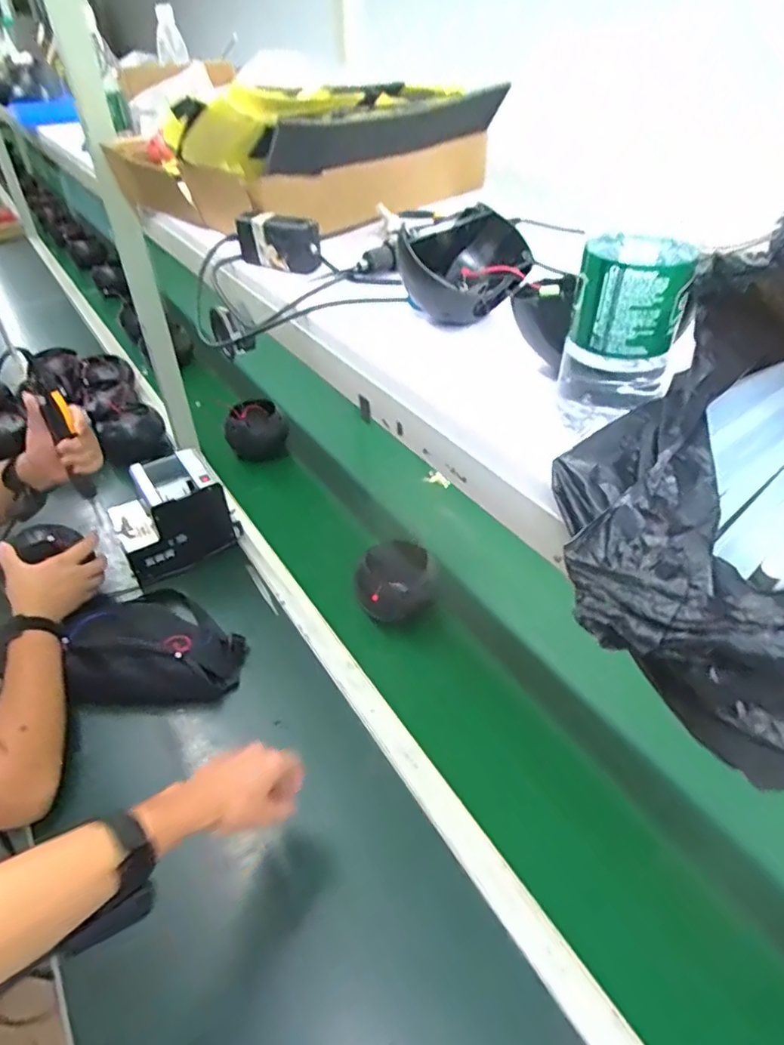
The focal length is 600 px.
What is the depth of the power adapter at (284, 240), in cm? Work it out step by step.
Edge pixels: (236, 236), (320, 249)
Physical span ≈ 9.5 cm
Span in the image = √((320 − 236)² + (249 − 236)²) = 85 px
Depth = focal length × physical span / span in the image = 600 × 9.5 / 85 = 67.1 cm
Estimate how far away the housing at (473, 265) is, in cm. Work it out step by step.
Edge pixels: (403, 284), (528, 246)
Physical span ≈ 11.9 cm
Span in the image = √((528 − 403)² + (284 − 246)²) = 131 px
Depth = focal length × physical span / span in the image = 600 × 11.9 / 131 = 54.5 cm
